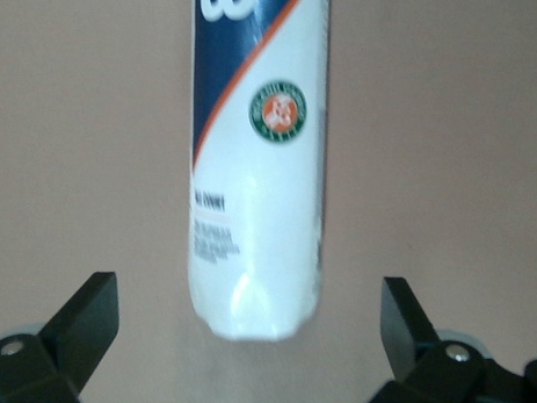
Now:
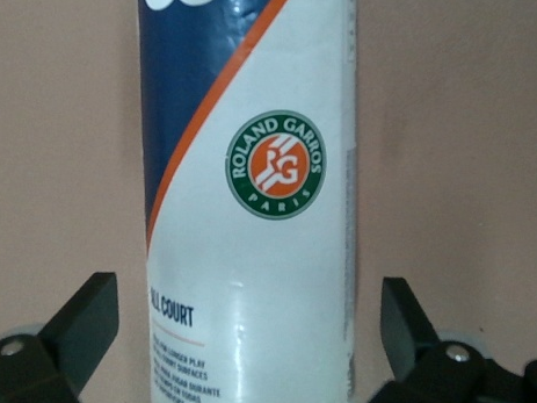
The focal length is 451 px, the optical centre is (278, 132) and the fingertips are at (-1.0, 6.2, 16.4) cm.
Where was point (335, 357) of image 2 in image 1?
[309, 235]
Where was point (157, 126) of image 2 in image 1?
[205, 86]
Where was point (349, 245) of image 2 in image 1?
[320, 167]
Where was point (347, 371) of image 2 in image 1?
[316, 250]
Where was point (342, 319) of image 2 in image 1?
[314, 213]
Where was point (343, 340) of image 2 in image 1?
[314, 227]
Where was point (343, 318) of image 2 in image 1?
[314, 212]
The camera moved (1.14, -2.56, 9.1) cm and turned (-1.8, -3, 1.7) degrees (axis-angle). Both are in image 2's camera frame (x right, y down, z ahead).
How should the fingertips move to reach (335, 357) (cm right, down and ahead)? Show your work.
In image 1: (309, 235)
Lens distortion: small
Corrected for the turn = (309, 235) rotated by (1.8, 3, -1.7) degrees = (335, 219)
Parallax in y = 219 - 357 = -138 px
Pixels from centre = 219 - 132 = 87 px
Depth = (focal length × move down - pixels from centre × move ahead) / parallax = (451 × (-2.56) - 87 × 9.1) / (-138) = (-1154.56 - 791.7) / (-138) = -1946.26 / (-138) = 14.1 cm
Right of the camera = (x - centre x) × depth / focal length = (335 - 278) × 14.1 / 451 = 1.8 cm
Down from the camera = (y - centre y) × depth / focal length = (357 - 132) × 14.1 / 451 = 7.0 cm
From the fingertips = (right, down, depth) - fingertips = (1.8, 7.0, 14.1) - (-1.0, 6.2, 16.4) = (2.8, 0.8, -2.3) cm
Between the fingers? maybe
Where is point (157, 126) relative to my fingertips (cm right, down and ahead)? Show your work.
In image 1: (205, 86)
Lens distortion: small
Corrected for the turn = (205, 86) rotated by (1.8, 3, -1.7) degrees = (227, 74)
Parallax in x = 227 - 157 = 70 px
Pixels from centre = 227 - 278 = -51 px
Depth = (focal length × move right - pixels from centre × move ahead) / parallax = (451 × 1.14 - (-51) × 9.1) / 70 = (514.14 - (-464.1)) / 70 = 978.24 / 70 = 14.0 cm
Right of the camera = (x - centre x) × depth / focal length = (157 - 278) × 14.0 / 451 = -3.8 cm
Down from the camera = (y - centre y) × depth / focal length = (126 - 132) × 14.0 / 451 = -0.2 cm
From the fingertips = (right, down, depth) - fingertips = (-3.8, -0.2, 14.0) - (-1.0, 6.2, 16.4) = (-2.8, -6.4, -2.4) cm
Between the fingers? no
